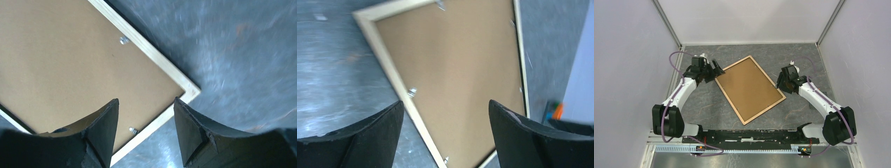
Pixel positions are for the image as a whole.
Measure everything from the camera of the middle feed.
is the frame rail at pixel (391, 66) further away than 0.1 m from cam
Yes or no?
Yes
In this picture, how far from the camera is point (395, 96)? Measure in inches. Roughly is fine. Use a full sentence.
The distance between the lens and point (395, 96) is 10 in.
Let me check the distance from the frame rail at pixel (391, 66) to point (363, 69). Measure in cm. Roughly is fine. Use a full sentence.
The distance from the frame rail at pixel (391, 66) to point (363, 69) is 4 cm.
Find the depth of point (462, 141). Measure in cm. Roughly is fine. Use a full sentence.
Point (462, 141) sits 38 cm from the camera.
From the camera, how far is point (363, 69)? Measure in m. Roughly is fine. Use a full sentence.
The distance from the camera to point (363, 69) is 0.22 m.
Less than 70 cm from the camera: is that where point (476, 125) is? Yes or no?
Yes
